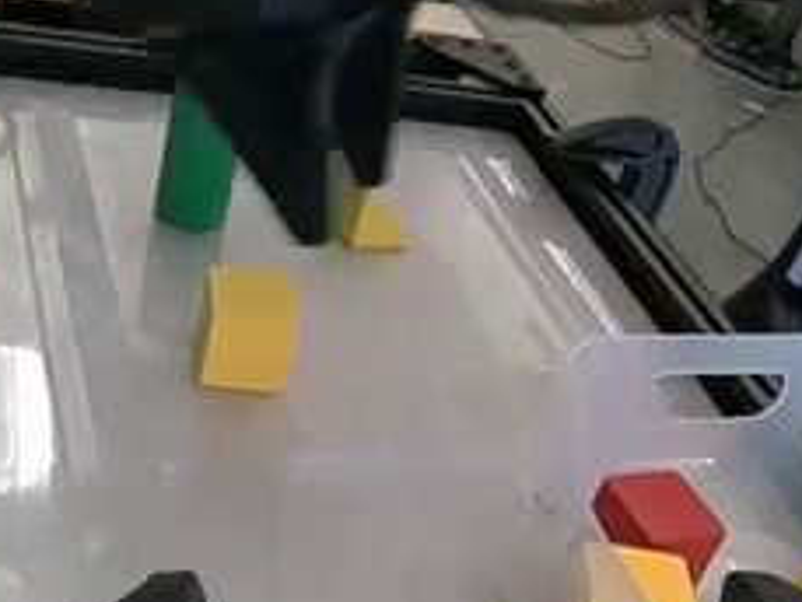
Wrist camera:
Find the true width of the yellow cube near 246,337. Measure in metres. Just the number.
0.032
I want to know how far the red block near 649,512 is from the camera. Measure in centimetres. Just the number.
34.5
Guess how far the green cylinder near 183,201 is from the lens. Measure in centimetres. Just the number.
46.9
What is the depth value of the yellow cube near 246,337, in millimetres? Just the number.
389
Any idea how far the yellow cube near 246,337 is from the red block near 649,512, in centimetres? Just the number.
14.5
